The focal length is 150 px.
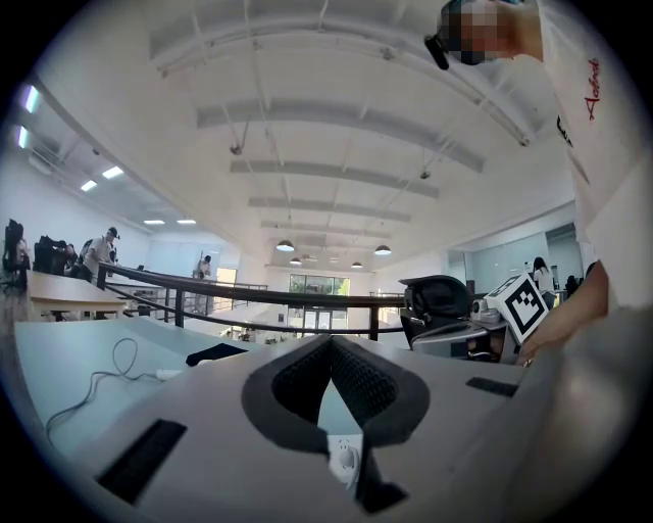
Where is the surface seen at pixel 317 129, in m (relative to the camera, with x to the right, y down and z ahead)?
(-0.179, -2.138, 2.106)

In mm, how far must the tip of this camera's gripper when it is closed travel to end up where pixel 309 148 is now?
3520

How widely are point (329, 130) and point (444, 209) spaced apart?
361.8 centimetres

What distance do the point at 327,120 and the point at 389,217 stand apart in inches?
140.82

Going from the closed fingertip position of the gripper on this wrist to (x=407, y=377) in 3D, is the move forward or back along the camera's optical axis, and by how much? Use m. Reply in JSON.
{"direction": "back", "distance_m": 0.058}

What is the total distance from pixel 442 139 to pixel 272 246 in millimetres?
6500

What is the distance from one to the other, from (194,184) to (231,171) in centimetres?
122.9

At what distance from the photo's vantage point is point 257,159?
9.792 ft

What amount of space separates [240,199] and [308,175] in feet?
7.184

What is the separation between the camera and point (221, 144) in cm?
228.5

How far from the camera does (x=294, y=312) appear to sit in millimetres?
6874

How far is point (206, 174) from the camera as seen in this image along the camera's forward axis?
236.3cm

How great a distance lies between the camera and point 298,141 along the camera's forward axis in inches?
100.69

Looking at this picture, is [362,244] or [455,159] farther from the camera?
[362,244]

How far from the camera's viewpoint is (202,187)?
7.691ft

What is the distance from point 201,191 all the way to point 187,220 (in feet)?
8.045

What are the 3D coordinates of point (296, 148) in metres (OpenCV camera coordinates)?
(-0.660, -2.254, 2.736)

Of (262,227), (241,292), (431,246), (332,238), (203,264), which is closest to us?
(241,292)

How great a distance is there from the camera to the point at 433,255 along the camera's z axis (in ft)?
13.428

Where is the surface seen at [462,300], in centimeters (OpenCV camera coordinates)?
(43.5, 13.7, 40.0)

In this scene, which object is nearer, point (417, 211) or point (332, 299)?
point (332, 299)

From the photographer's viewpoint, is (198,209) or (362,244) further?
(362,244)

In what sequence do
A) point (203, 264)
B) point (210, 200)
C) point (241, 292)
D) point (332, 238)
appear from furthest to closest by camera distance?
point (332, 238) → point (203, 264) → point (210, 200) → point (241, 292)

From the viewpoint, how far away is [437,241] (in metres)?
3.886

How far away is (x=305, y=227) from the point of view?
215.15 inches

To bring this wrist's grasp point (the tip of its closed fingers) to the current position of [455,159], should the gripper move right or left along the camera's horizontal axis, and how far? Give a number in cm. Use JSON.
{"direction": "right", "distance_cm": 244.9}

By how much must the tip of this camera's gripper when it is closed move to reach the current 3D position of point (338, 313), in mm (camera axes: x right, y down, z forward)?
(431, 2450, 6742)
